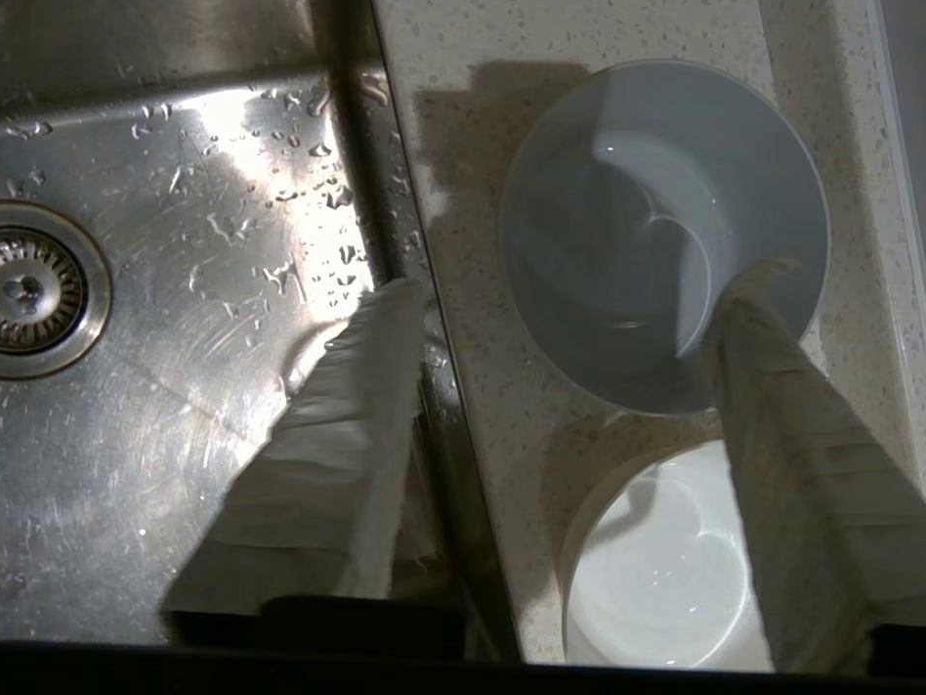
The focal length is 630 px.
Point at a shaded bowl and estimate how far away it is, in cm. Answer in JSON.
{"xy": [641, 178], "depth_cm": 27.2}
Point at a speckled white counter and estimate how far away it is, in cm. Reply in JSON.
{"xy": [489, 403], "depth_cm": 25.4}
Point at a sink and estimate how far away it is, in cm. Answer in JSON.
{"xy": [123, 451], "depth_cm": 42.6}
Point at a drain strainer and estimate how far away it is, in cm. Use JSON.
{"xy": [8, 290], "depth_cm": 41.7}
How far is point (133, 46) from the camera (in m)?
0.380
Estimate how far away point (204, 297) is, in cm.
43.4
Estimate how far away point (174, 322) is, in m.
0.431
